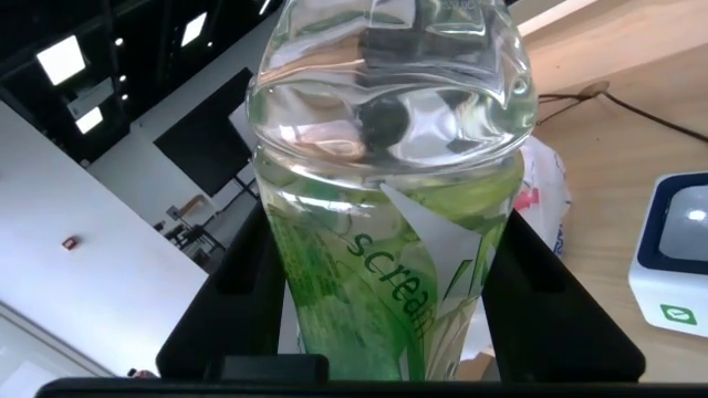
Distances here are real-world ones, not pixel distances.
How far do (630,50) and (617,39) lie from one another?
26mm

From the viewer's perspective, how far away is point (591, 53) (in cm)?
60.5

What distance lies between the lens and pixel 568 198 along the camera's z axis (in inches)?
16.78

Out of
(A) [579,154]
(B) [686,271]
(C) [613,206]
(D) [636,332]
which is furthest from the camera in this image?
(A) [579,154]

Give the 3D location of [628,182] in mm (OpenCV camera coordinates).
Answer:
(327, -19, 423)

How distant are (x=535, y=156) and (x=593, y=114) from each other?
216 millimetres

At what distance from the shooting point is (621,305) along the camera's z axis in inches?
13.02

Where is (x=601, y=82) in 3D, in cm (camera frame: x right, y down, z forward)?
(42.1, -19.8, 60.5)

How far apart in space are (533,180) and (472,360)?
21.2 cm

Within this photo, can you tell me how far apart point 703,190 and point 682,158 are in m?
0.163

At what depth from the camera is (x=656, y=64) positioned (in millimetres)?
541

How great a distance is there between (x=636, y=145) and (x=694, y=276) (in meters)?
0.279

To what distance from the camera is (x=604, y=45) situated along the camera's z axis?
1.912 feet

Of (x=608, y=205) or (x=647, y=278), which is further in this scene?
(x=608, y=205)

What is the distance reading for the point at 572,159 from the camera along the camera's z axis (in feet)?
1.711

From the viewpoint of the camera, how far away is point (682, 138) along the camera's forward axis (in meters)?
0.415

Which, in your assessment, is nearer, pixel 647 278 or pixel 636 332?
pixel 647 278

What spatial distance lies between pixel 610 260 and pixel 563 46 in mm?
429

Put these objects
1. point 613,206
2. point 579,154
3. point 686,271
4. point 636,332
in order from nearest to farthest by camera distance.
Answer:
point 686,271
point 636,332
point 613,206
point 579,154

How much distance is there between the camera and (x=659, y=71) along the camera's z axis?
523mm

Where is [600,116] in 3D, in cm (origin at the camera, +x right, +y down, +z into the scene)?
(37.6, -12.6, 54.3)

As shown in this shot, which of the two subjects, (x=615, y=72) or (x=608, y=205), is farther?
(x=615, y=72)

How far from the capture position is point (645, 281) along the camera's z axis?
0.852 feet
